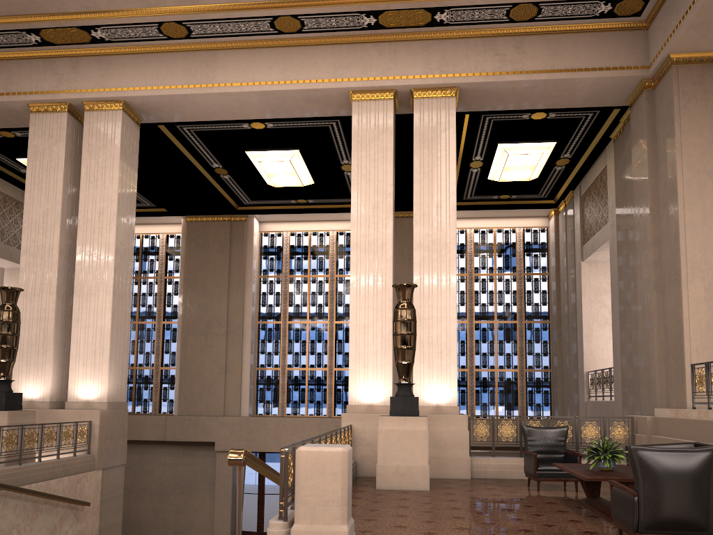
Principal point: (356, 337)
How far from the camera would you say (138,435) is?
16788 mm

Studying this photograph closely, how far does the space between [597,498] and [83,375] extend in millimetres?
8174

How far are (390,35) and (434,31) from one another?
0.72 m

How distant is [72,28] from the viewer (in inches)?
399

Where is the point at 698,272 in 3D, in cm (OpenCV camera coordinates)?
(492, -95, 882)

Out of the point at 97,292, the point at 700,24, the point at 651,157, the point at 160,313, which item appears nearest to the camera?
the point at 700,24

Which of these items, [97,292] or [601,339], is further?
[601,339]

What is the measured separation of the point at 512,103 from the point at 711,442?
6.49 m

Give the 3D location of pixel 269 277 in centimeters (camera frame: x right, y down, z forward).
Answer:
(-254, -175, 1780)

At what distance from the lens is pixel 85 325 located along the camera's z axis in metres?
10.4

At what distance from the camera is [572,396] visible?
15.2 m

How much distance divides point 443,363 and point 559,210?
339 inches

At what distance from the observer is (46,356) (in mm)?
10440

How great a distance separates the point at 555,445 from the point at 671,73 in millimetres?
5843

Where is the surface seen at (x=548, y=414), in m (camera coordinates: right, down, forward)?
(5.20, 2.08, 16.63)

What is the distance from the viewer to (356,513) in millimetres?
6352

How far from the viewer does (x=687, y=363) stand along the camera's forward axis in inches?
343

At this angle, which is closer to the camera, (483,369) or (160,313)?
(483,369)

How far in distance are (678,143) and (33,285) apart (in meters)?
10.6

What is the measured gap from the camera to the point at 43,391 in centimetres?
1039

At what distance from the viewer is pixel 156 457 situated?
17250mm

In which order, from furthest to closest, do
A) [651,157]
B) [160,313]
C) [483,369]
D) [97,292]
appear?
[160,313] > [483,369] > [97,292] > [651,157]

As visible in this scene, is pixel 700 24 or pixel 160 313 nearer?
pixel 700 24
